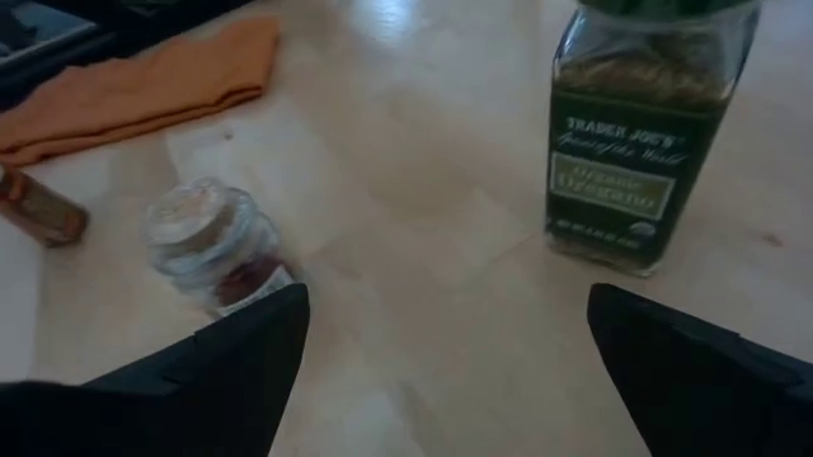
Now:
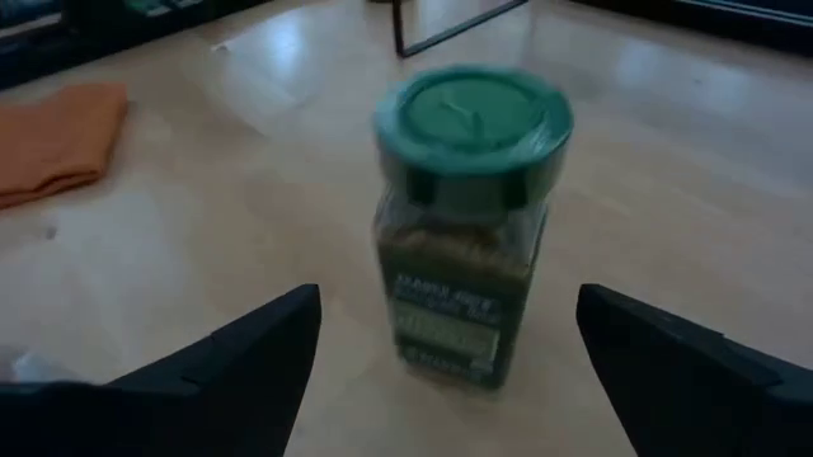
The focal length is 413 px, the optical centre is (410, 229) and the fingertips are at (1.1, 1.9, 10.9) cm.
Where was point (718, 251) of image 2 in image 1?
out of view
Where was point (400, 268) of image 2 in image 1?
[573, 112]
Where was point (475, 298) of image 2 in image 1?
[655, 137]
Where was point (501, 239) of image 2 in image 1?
[698, 60]
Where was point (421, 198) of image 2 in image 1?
[618, 7]
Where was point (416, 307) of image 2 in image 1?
[580, 161]
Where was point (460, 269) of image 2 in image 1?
[646, 97]
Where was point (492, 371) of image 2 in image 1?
[654, 235]
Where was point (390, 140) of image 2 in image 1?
out of view
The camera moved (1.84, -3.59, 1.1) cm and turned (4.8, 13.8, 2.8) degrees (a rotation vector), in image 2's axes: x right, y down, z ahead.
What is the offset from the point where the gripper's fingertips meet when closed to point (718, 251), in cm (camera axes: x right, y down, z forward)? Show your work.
Same point in image 1: out of view, so can't triangulate
Depth by eye: about 19.6 cm
Right of the camera: about 14.8 cm
Down from the camera: about 1.1 cm
Offset = (right, down, depth) - fingertips = (14.8, 1.1, 19.6) - (1.1, 1.9, 10.9) = (13.7, -0.8, 8.7) cm
Between the fingers? no
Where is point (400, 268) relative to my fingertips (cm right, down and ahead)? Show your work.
Same point in image 1: (573, 112)
Lens distortion: small
Without the rotation = (573, 112) rotated by (-4.8, -13.8, -2.8) degrees = (460, 150)
Shift in y = 150 - 268 = -118 px
Pixels from centre = 150 - 229 = -79 px
Depth = (focal length * move down - pixels from centre * move ahead) / shift = (413 * (-3.59) - (-79) * 1.1) / (-118) = (-1482.67 - (-86.9)) / (-118) = -1395.77 / (-118) = 11.8 cm
Right of the camera = (x - centre x) * depth / focal length = (400 - 410) * 11.8 / 413 = -0.3 cm
Down from the camera = (y - centre y) * depth / focal length = (268 - 229) * 11.8 / 413 = 1.1 cm
Offset = (right, down, depth) - fingertips = (-0.3, 1.1, 11.8) - (1.1, 1.9, 10.9) = (-1.4, -0.8, 0.9) cm
Between the fingers? maybe
